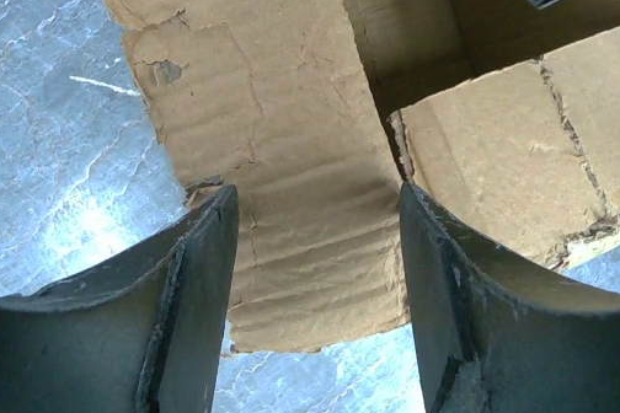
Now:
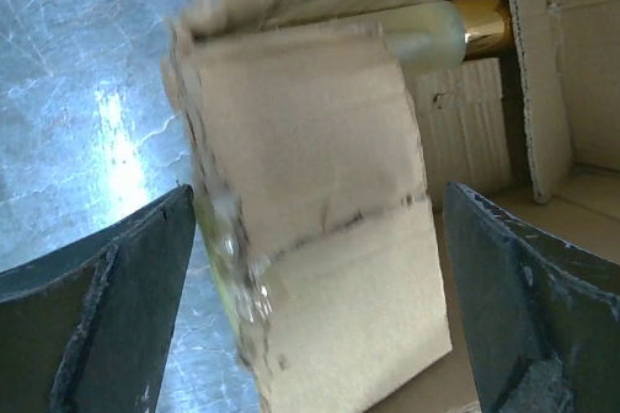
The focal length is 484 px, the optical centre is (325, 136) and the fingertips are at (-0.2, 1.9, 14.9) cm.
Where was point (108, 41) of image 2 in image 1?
[2, 103]
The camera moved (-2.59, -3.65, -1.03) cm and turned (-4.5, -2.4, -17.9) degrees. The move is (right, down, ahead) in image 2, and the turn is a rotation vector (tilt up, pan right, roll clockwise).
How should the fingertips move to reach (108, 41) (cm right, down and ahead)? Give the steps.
Match in image 1: (2, 103)
Lens distortion: small
Corrected for the turn = (2, 103) rotated by (4.5, 2.4, 17.9) degrees = (56, -28)
Parallax in y = -28 − 41 = -69 px
Pixels from centre = -28 − 136 = -164 px
Depth = (focal length × move down − pixels from centre × move ahead) / parallax = (484 × (-3.65) − (-164) × (-1.03)) / (-69) = (-1766.6 − 168.92) / (-69) = -1935.52 / (-69) = 28.1 cm
Right of the camera = (x − centre x) × depth / focal length = (108 − 325) × 28.1 / 484 = -12.6 cm
Down from the camera = (y − centre y) × depth / focal length = (41 − 136) × 28.1 / 484 = -5.5 cm
Offset = (right, down, depth) − fingertips = (-12.6, -5.5, 28.1) − (-0.2, 1.9, 14.9) = (-12.4, -7.4, 13.2) cm
Between the fingers? no
